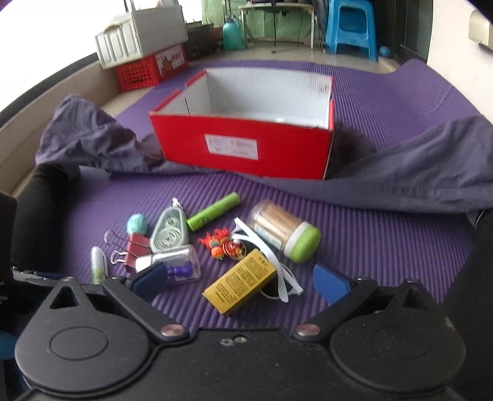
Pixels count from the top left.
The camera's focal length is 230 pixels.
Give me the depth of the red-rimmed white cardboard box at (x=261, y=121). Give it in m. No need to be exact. The depth is 0.27m.
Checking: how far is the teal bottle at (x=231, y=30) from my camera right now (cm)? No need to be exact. Roughly 119cm from the viewpoint.
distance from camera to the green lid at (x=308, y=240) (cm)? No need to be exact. That's 23cm.
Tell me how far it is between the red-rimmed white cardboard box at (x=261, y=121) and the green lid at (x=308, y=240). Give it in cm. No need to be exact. About 15cm.
